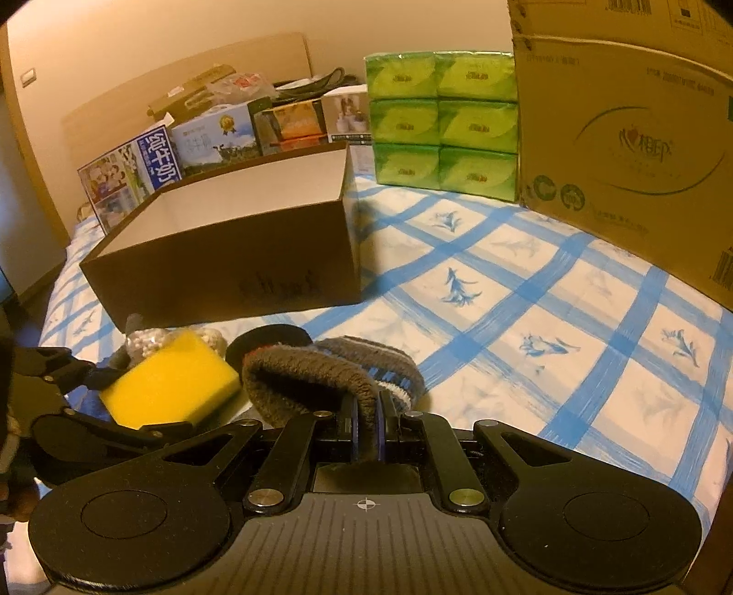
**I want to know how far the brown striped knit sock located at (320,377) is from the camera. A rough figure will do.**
13 centimeters

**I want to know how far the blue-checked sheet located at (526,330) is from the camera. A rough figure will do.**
30 centimeters

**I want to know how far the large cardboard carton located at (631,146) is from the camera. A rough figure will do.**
28 centimeters

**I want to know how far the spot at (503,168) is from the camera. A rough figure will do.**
47 centimeters

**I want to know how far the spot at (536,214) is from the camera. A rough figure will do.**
44 centimeters

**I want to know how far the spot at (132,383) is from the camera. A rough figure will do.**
23 centimeters

